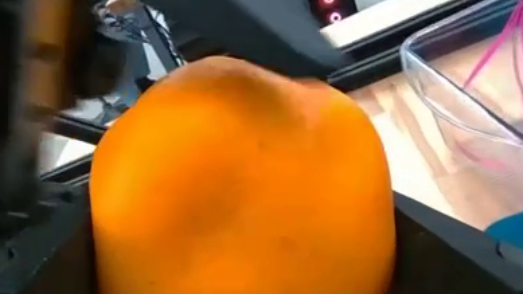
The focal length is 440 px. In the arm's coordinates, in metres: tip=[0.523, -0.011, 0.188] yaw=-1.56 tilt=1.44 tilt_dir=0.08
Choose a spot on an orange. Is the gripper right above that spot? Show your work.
Orange: pixel (242, 215)
Where the gripper would land: (241, 205)
Gap right in the picture ≈ 0.004 m
Gap up in the picture ≈ -0.019 m
Picture right, in the arm's axes = (cos(yaw), sin(yaw)) = (cos(-1.56), sin(-1.56)) = (0.011, -1.000)
Picture up, in the arm's axes = (-sin(yaw), cos(yaw)) = (1.000, 0.011)
Move = gap right · picture right + gap up · picture up = 0.004 · (0.011, -1.000) + (-0.019) · (1.000, 0.011) = (-0.019, -0.004) m
New position = tip + move = (0.523, -0.011) + (-0.019, -0.004) = (0.504, -0.015) m
Distance to move = √((-0.019)² + (-0.004)²) = 0.019 m
Lined up (within 0.02 m)? 0.019 < 0.02, so yes
